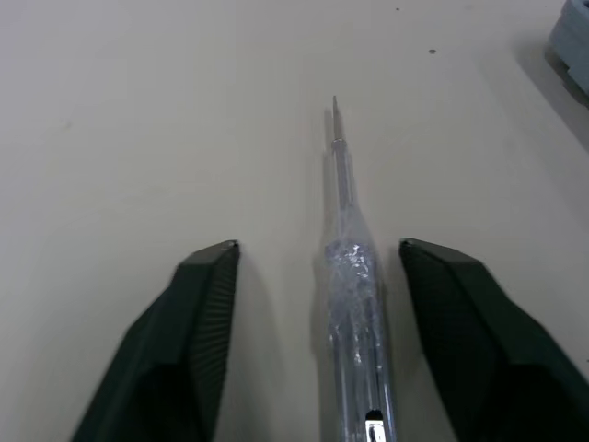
Operator: The spot at (363, 148) is how far from the camera?
Robot: Roughly 119 mm
Operator: What's nearer the camera in this picture, the spot at (403, 261) or the spot at (521, 136)?
Robot: The spot at (403, 261)
Operator: Distance of the spot at (284, 139) from the lens?
Robot: Roughly 122 mm
Operator: Distance of the spot at (352, 310) from the lens?
Robot: Roughly 88 mm
Operator: i need the depth for the spot at (428, 364)
Robot: Roughly 84 mm
Operator: Please report the distance between the lens and the spot at (364, 267).
Robot: Roughly 93 mm
